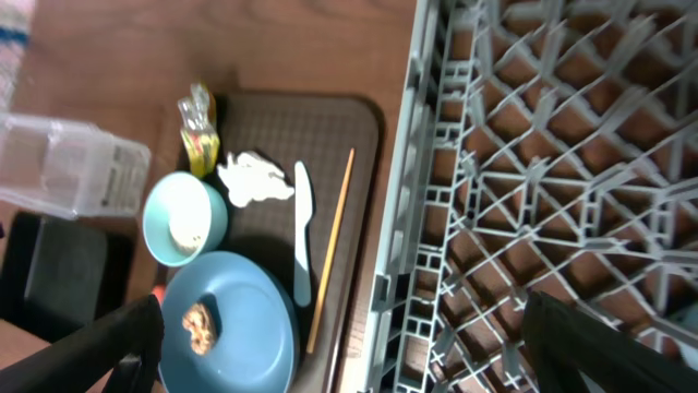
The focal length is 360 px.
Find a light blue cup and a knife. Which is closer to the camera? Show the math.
Light blue cup: at (180, 191), depth ≈ 48.6 cm
Knife: at (303, 192), depth ≈ 43.2 cm
Comparison: 43.2 < 48.6
Closer: knife
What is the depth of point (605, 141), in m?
0.32
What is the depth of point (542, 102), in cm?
27.2
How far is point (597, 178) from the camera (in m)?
0.31
